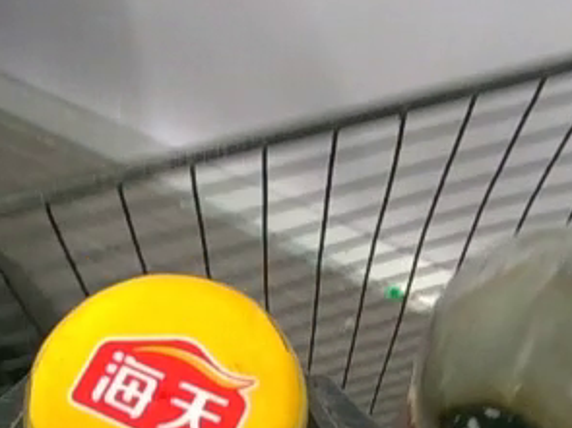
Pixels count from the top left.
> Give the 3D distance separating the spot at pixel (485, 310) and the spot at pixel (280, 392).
~66 mm
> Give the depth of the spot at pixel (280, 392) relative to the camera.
~104 mm
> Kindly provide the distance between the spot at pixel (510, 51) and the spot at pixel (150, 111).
~201 mm
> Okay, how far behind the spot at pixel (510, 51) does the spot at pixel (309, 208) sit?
~115 mm
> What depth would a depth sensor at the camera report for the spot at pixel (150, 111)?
~443 mm
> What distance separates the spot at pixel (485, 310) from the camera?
~158 mm
